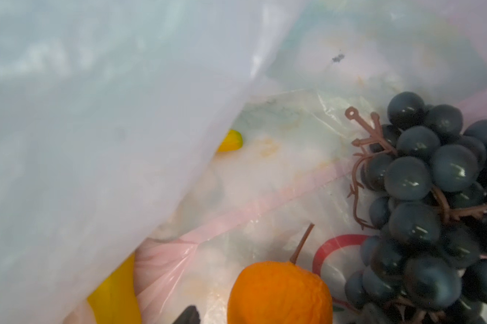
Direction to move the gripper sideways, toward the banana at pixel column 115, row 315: left.
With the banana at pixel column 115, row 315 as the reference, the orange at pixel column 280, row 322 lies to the right in the picture.
